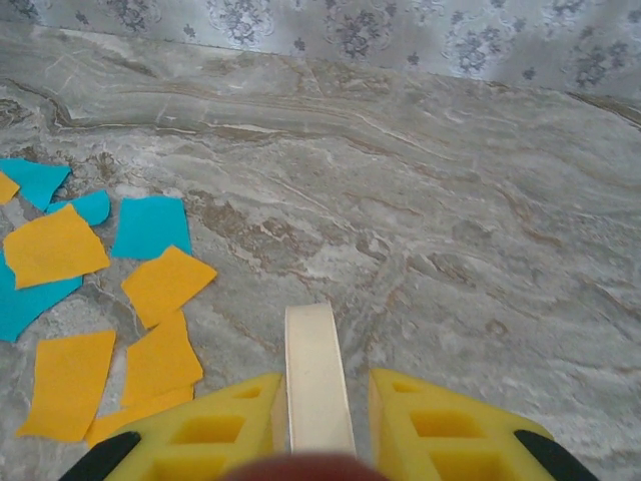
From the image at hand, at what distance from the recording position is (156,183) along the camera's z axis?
0.324 metres

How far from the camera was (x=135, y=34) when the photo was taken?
415 millimetres

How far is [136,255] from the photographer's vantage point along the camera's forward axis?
29.1cm

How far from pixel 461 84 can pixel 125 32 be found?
1.174 ft

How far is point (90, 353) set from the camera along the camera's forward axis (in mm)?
254

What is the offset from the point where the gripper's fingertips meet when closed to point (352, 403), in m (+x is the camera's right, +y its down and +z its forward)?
(0.018, 0.067, 0.153)

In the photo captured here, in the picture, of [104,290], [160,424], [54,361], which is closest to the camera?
[160,424]

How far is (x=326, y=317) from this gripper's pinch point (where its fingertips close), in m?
0.021

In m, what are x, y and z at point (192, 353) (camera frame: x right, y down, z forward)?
(-0.085, 0.074, 0.257)

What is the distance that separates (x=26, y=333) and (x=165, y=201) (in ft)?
0.426

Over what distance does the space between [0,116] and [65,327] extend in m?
0.229

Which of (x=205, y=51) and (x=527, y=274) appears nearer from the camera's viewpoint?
(x=527, y=274)

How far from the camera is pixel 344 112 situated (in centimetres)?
37.1

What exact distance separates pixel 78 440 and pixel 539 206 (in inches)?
14.59

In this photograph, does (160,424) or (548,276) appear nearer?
(160,424)

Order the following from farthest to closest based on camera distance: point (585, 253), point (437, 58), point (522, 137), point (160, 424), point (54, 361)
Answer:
point (437, 58) > point (522, 137) > point (585, 253) > point (54, 361) > point (160, 424)

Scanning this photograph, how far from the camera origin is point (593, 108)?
0.386 metres

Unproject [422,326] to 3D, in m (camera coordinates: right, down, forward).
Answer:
(0.070, 0.059, 0.272)

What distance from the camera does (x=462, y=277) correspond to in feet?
0.956

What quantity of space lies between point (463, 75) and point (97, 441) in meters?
0.436

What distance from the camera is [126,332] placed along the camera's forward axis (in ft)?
0.863

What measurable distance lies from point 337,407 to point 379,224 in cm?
23.2

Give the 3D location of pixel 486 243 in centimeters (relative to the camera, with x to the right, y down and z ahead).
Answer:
(12.9, 0.2, 30.7)

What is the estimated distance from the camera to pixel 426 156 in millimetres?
348

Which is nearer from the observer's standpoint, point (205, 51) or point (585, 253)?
point (585, 253)

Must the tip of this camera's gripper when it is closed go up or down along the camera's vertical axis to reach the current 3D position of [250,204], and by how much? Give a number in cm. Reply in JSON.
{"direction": "up", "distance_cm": 6.4}

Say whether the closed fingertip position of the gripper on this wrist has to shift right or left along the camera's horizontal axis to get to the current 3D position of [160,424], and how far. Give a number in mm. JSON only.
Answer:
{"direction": "left", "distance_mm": 29}
